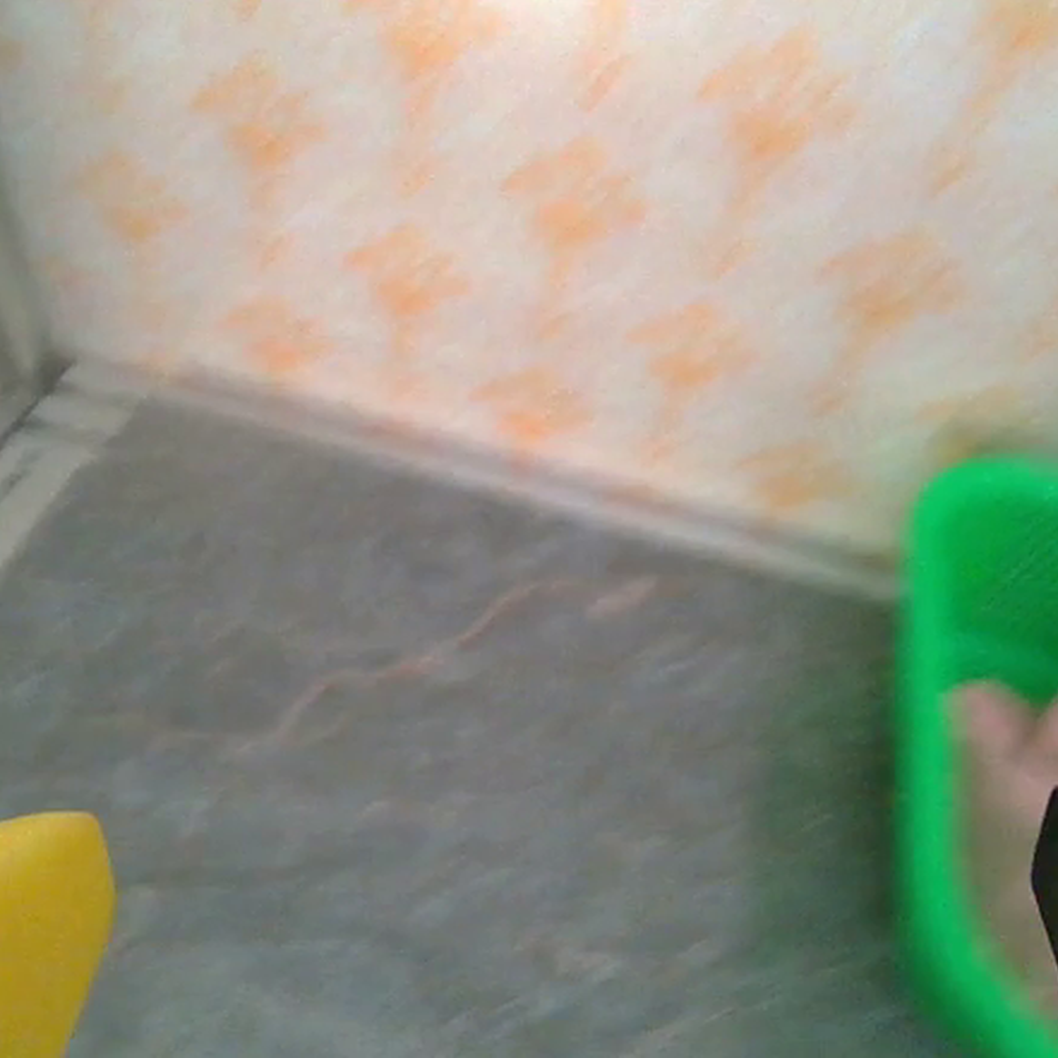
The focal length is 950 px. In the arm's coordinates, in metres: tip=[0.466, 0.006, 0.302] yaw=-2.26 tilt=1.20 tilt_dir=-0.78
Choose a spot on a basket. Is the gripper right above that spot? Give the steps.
Basket: at (934, 795)
Where the gripper would land: below the image
Offset right in the image ≈ 0.166 m
Offset up in the image ≈ 0.100 m
Image right, in the arm's axes = (cos(yaw), sin(yaw)) = (cos(-2.26), sin(-2.26)) = (-0.636, -0.772)
Image up, in the arm's axes = (-sin(yaw), cos(yaw)) = (0.772, -0.636)
Move = offset right · image right + offset up · image up = 0.166 · (-0.636, -0.772) + 0.100 · (0.772, -0.636) = (-0.028, -0.192) m
New position = tip + move = (0.466, 0.006) + (-0.028, -0.192) = (0.438, -0.186) m
Distance to move = √((-0.028)² + (-0.192)²) = 0.194 m
Lined up (within 0.02 m)? 0.194 ≥ 0.02, so no
